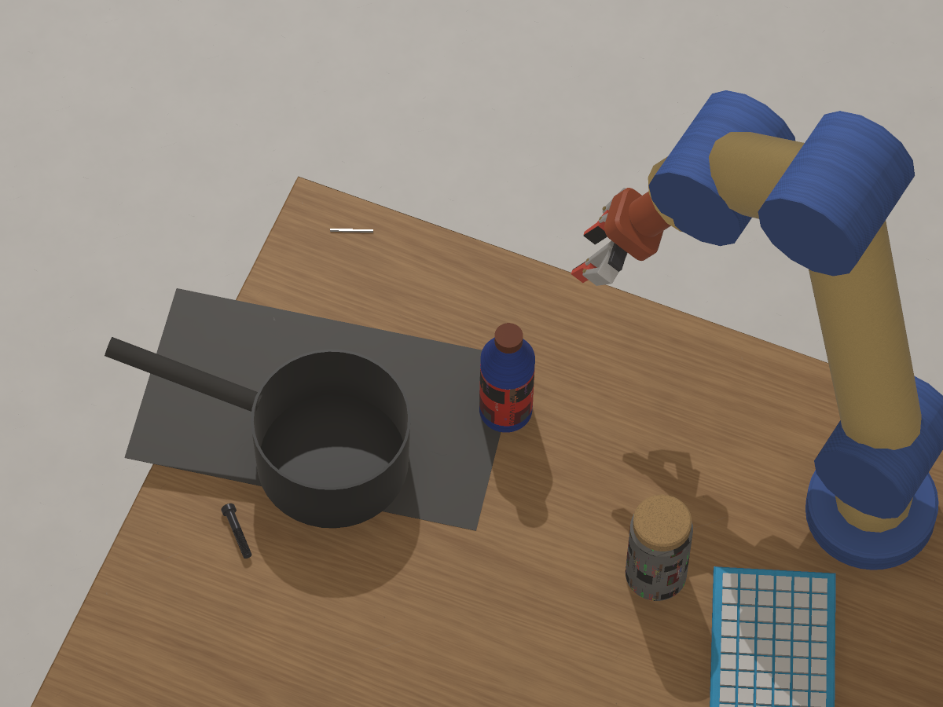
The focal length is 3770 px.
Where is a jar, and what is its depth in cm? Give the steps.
Pixel: (658, 547)
Opposite edges: (627, 543), (689, 551)
Size in the image = sqrt((689 - 627)**2 + (551 - 543)**2) = 63 px
True size ~ 6.5 cm
Depth = focal length * true size / size in the image = 3770 * 6.5 / 63 = 389.0 cm
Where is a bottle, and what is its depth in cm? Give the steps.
Pixel: (507, 380)
Opposite edges: (480, 376), (534, 378)
Size in the image = sqrt((534 - 480)**2 + (378 - 376)**2) = 54 px
True size ~ 5.7 cm
Depth = focal length * true size / size in the image = 3770 * 5.7 / 54 = 397.9 cm
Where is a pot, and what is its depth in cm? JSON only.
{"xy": [313, 430], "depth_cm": 410.5}
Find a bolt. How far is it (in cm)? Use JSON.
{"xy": [236, 529], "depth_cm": 403.6}
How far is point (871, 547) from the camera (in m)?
4.009
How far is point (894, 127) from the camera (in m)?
5.128
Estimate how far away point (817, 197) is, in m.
3.537
